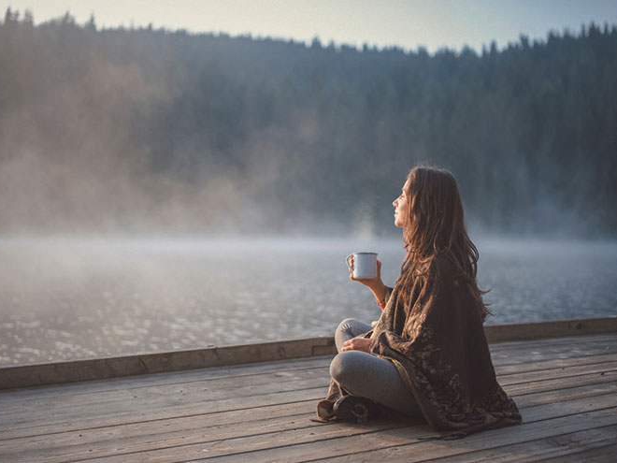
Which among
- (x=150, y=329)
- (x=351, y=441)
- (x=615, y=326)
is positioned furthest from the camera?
(x=150, y=329)

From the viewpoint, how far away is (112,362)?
285 cm

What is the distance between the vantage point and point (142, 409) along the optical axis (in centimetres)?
233

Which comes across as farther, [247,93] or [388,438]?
[247,93]

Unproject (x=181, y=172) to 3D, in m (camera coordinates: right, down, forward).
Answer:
(-16.80, -7.81, 72.21)

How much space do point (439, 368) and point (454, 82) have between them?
73.5 m

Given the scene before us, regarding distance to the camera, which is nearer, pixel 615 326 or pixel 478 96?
pixel 615 326

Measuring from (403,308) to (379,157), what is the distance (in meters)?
72.1

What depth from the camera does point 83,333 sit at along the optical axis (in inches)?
652

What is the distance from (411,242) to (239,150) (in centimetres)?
7398

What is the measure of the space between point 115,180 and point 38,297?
51969 millimetres

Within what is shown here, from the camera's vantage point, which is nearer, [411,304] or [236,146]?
[411,304]

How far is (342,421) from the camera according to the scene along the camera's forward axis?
2.16 meters

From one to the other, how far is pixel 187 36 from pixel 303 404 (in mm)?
77349

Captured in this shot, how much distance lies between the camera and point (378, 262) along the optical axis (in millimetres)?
2122

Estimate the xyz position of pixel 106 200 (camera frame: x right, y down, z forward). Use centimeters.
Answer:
(-2683, -409, 7181)

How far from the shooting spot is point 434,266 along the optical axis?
1.98 metres

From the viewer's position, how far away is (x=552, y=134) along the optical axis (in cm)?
6822

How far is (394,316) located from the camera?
6.95ft

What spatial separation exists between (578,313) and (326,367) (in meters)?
20.1

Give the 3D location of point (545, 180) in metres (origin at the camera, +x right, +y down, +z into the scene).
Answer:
(28.48, -6.19, 67.30)

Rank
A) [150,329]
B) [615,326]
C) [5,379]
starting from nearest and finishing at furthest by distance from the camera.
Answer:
[5,379] → [615,326] → [150,329]

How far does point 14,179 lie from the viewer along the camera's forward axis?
244 feet
